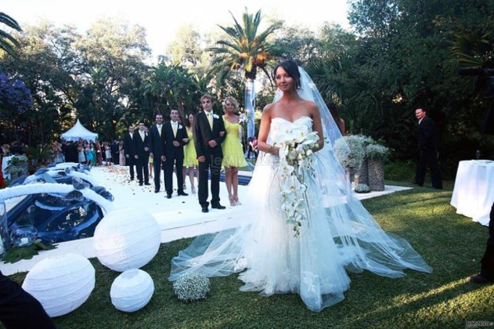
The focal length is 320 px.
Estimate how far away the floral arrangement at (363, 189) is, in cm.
740.2
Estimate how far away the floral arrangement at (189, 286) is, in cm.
278.9
